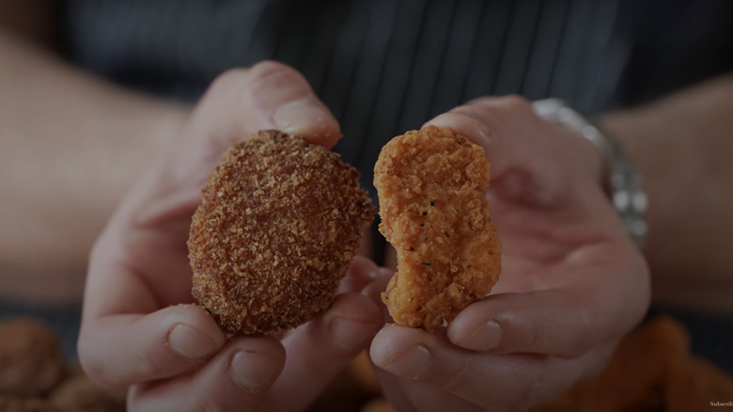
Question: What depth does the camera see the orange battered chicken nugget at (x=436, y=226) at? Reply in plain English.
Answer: The distance between the lens and the orange battered chicken nugget at (x=436, y=226) is 26.4 centimetres.

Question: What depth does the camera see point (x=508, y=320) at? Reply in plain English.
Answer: The distance between the lens and point (x=508, y=320) is 27.8 centimetres.

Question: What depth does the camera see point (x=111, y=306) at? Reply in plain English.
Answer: The distance between the lens and point (x=111, y=306) is 31.6 centimetres.

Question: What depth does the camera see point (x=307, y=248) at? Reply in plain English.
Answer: The distance between the lens and point (x=307, y=248) is 27.9 centimetres.

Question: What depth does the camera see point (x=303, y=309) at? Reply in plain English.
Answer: The distance between the lens and point (x=303, y=309) is 28.3 centimetres.

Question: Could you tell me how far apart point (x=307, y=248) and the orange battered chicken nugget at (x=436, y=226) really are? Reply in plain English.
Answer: The real-world distance between point (x=307, y=248) and the orange battered chicken nugget at (x=436, y=226) is approximately 3.8 centimetres.

